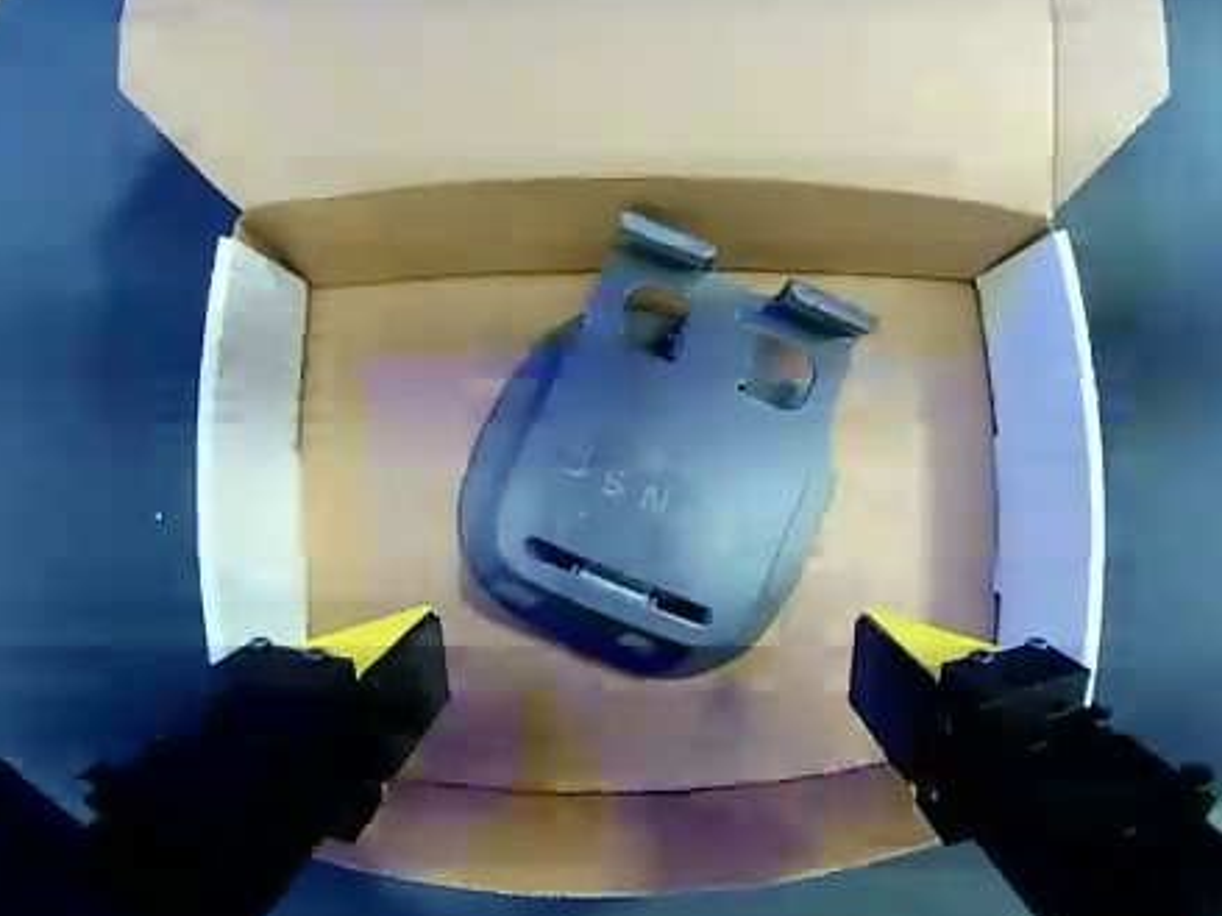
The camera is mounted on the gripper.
Quick check: width of the stand (centimetres)? A rough figure will do.
=> 7 cm
How far away does the stand sit from the point where this was shot (centimetres)? A rough figure will do.
=> 11 cm
